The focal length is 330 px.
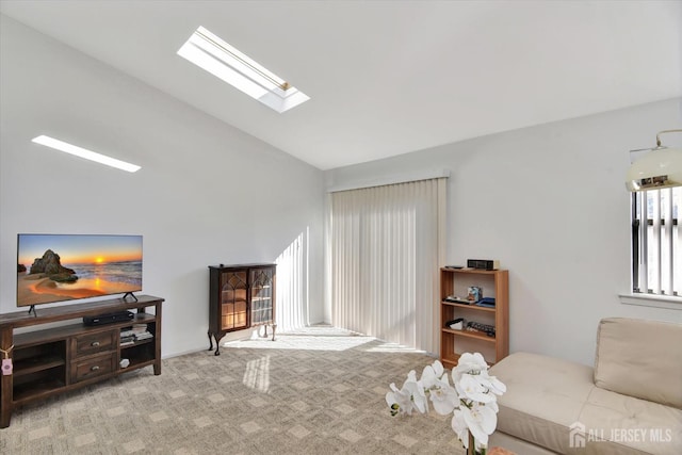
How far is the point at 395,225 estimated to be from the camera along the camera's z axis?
14.1 ft

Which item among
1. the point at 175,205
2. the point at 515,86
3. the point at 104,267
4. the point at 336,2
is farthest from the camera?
the point at 175,205

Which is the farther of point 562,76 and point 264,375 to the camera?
point 264,375

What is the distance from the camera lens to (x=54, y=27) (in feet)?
9.46

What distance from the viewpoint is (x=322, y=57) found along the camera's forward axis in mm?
2666

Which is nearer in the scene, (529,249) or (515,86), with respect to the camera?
(515,86)

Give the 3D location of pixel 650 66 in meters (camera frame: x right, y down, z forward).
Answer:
(2.10, -1.09, 2.21)

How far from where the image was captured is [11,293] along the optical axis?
9.03ft

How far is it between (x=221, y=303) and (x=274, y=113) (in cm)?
229

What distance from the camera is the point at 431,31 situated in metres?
2.22

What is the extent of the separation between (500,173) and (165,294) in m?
3.88

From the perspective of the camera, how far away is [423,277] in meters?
4.00

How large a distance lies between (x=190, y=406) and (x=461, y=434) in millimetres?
2378

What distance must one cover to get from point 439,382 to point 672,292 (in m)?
2.57

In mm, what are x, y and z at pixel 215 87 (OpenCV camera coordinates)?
(-1306, -1457, 3402)

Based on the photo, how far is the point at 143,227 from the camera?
11.6 feet

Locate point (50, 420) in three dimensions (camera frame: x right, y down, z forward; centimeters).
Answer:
(-217, 144, 244)

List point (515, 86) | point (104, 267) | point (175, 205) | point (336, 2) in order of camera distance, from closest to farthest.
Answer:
point (336, 2) → point (515, 86) → point (104, 267) → point (175, 205)

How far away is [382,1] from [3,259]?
3.58m

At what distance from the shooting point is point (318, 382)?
3.12 metres

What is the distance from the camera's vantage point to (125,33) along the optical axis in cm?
283

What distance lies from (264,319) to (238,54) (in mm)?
3078

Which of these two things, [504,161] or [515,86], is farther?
[504,161]
